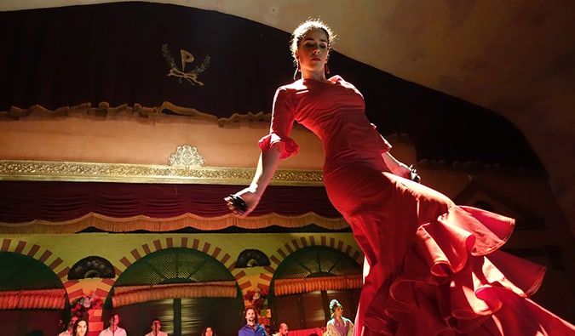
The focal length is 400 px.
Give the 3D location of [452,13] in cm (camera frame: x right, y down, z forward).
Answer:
(166, -156, 405)

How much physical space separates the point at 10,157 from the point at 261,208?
2.37 metres

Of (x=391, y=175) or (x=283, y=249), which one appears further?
(x=283, y=249)

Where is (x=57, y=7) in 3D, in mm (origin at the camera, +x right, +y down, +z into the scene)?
(-2471, -1730, 4320)

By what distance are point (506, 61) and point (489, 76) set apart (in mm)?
251

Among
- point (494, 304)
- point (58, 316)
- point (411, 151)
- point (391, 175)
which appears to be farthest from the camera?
point (411, 151)

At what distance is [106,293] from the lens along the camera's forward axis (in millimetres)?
4199

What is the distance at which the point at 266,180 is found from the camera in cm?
112

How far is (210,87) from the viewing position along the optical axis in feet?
13.7

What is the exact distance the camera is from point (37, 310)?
3.94 metres

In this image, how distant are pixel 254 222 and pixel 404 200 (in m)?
3.13

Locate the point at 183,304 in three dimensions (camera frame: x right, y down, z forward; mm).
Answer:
(-1142, 1507, 4418)

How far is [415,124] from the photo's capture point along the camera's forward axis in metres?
4.47

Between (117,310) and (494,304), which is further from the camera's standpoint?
(117,310)

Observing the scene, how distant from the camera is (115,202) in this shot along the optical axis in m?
3.73

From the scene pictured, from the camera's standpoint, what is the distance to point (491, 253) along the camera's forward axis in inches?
38.0

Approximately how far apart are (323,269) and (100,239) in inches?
103

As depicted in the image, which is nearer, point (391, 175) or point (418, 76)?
point (391, 175)

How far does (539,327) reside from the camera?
0.83 m

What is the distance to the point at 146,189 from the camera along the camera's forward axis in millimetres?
3873

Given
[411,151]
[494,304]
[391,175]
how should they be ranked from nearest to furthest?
[494,304]
[391,175]
[411,151]

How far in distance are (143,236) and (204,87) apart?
6.13 feet

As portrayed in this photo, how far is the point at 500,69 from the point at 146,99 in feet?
12.5
